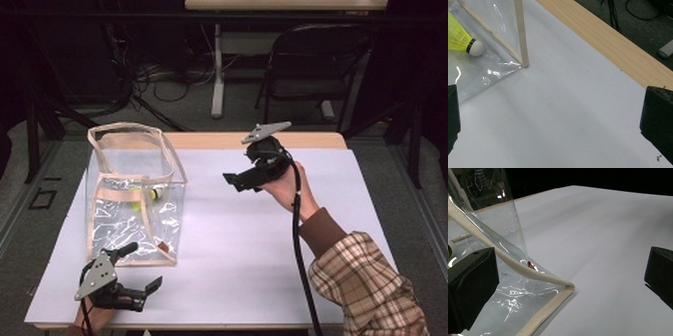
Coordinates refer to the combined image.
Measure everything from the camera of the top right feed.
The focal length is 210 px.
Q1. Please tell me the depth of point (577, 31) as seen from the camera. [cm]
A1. ~44.4 cm

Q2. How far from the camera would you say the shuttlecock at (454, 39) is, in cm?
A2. ~31.6 cm

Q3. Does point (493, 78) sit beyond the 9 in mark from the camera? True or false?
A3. True

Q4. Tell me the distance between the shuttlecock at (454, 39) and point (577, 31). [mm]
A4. ~241 mm

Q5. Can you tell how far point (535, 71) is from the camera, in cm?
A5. ~34.5 cm

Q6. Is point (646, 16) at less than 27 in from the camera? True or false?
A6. False

